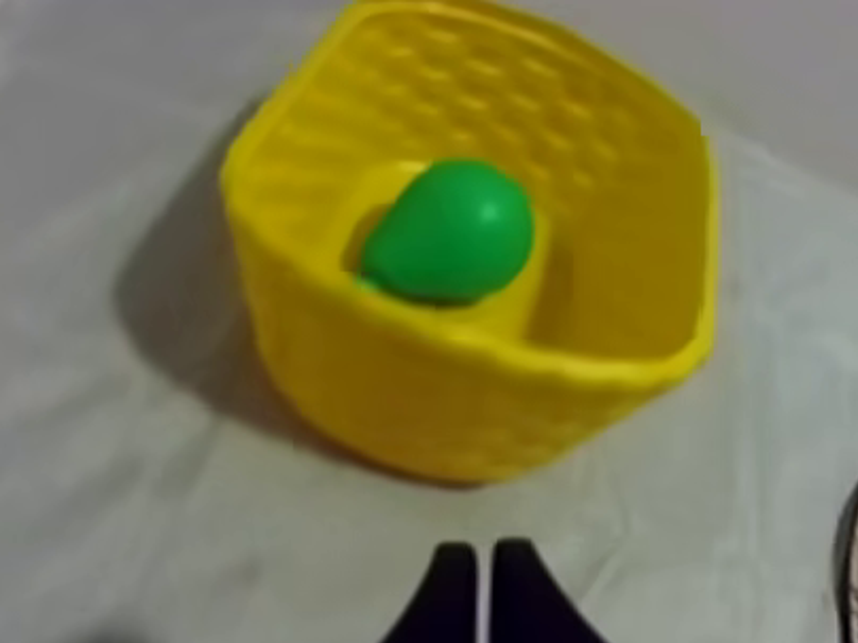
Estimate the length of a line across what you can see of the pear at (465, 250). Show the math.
True size ~ 6.8 cm
Edge pixels: (400, 196), (506, 285)
Apparent size = sqrt((506 - 400)**2 + (285 - 196)**2) = 138 px
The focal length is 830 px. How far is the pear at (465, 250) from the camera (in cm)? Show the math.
Distance from the camera = focal length * true size / apparent size = 830 * 6.8 / 138 = 40.9 cm
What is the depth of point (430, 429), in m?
0.308
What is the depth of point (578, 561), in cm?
35.9
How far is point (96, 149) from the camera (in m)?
0.402
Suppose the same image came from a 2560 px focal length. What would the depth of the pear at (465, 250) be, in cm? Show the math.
Distance from the camera = focal length * true size / apparent size = 2560 * 6.8 / 138 = 126.1 cm
